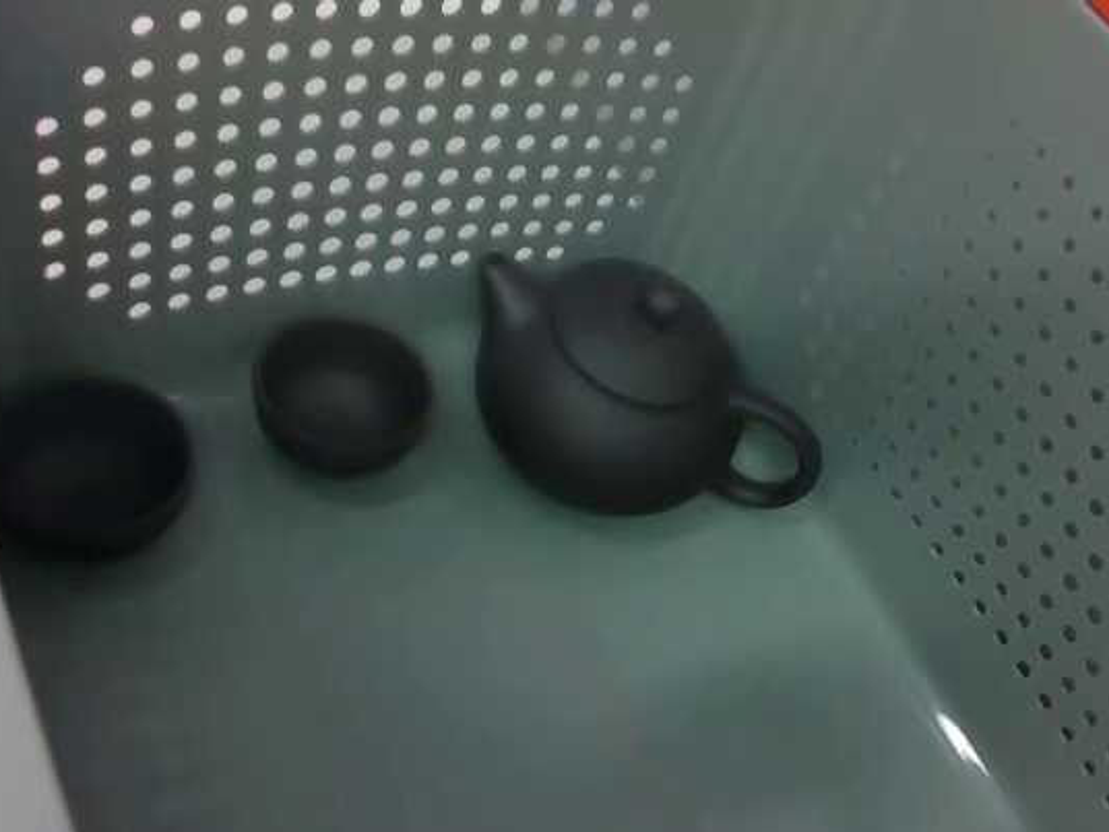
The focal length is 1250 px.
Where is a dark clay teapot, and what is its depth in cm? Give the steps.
Location: (618, 401)
Opposite edges: (647, 513), (652, 270)
Apparent size = sqrt((652 - 647)^2 + (513 - 270)^2) = 243 px
True size ≈ 6.7 cm
Distance = focal length * true size / apparent size = 1250 * 6.7 / 243 = 34.5 cm
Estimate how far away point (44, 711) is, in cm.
28.2
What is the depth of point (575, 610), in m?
0.340
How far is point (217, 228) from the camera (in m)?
0.304
